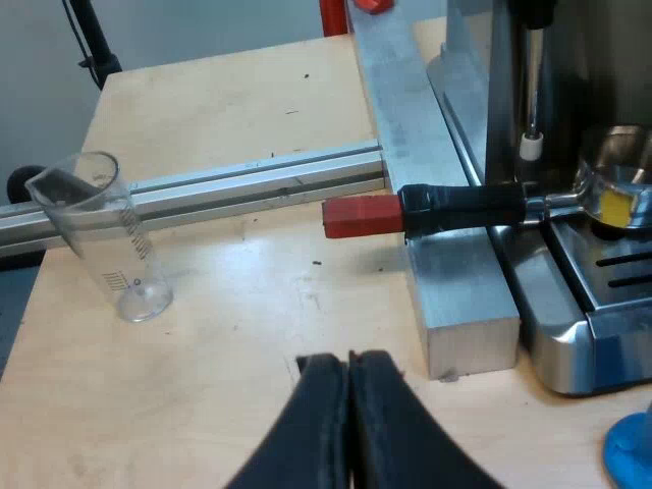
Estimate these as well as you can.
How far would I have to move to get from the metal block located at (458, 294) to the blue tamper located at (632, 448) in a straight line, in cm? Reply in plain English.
The distance is about 11.4 cm.
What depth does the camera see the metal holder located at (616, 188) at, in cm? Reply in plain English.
32.7 cm, roughly.
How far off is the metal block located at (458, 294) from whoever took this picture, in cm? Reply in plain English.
The depth is 34.9 cm.
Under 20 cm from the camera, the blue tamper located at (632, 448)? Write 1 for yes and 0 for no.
0
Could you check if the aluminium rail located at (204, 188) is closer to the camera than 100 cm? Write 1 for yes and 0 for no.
1
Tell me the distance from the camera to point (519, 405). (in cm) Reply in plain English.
It's about 35.1 cm away.
